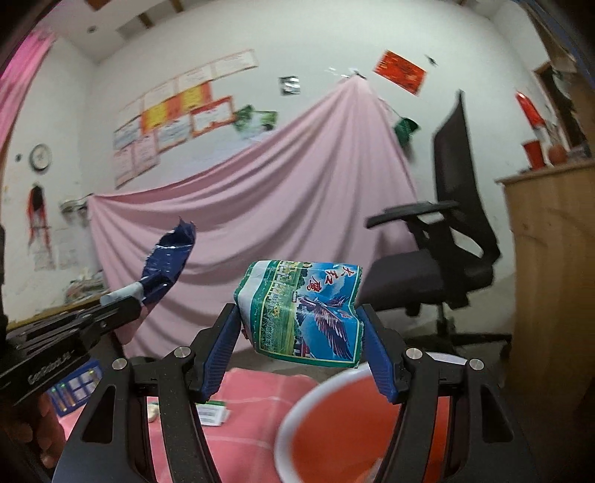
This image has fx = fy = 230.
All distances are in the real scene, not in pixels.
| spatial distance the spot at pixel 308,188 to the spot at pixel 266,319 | 1006 millimeters |
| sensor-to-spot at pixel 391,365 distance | 69 millimeters |
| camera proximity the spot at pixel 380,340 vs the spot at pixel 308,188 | the spot at pixel 380,340 |
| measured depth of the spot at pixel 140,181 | 1133 millimeters |
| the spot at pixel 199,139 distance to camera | 1117 millimeters |
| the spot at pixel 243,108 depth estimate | 1103 millimeters |
